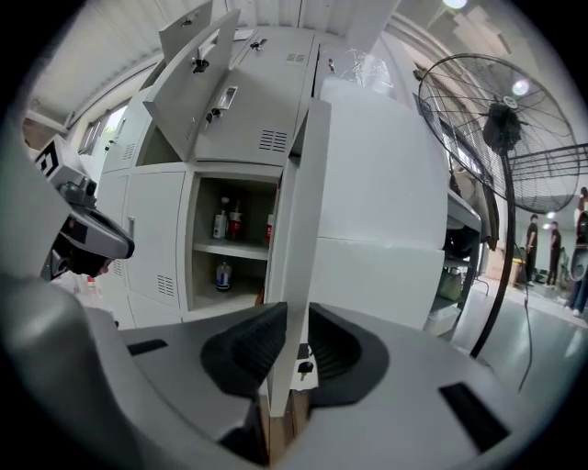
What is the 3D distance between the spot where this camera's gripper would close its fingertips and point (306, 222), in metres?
0.065

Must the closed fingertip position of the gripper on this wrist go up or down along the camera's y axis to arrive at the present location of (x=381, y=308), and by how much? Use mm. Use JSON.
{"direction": "down", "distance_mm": 146}

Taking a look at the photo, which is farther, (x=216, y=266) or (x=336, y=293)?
(x=216, y=266)

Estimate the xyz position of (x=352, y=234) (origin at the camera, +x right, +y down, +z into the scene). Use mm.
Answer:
(127, -1, 309)

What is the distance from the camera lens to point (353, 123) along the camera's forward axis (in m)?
0.295

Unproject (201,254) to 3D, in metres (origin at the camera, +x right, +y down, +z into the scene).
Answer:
(-0.345, 0.071, 0.439)

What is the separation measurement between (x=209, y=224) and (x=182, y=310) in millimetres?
328

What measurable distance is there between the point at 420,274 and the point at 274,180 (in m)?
0.496

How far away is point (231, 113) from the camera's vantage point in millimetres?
304

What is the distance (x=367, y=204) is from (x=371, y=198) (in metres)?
0.018

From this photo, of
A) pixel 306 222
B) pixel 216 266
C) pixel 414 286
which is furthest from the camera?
pixel 216 266

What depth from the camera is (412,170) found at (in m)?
0.321

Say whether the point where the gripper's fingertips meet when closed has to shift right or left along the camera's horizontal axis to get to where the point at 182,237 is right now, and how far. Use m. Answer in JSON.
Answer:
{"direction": "left", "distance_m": 0.312}

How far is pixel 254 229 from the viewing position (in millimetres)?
713

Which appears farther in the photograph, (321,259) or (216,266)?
(216,266)

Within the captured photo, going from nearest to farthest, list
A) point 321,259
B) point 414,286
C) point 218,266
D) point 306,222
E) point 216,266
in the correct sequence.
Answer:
point 306,222 → point 321,259 → point 414,286 → point 218,266 → point 216,266

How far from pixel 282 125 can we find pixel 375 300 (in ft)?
1.747

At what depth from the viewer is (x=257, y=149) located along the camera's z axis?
1.056ft

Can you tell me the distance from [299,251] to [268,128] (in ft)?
1.240

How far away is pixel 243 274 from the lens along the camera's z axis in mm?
727

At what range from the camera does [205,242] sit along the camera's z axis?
1.356 ft

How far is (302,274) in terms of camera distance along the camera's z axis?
0.113 m

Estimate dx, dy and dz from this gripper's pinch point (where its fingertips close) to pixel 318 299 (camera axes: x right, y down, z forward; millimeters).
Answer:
(54, 94, 190)

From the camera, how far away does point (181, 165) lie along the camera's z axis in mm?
305

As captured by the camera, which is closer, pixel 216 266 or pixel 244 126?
pixel 244 126

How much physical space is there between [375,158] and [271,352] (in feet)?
1.399

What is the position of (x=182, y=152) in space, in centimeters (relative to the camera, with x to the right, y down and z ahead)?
(-29.5, -21.1, 26.3)
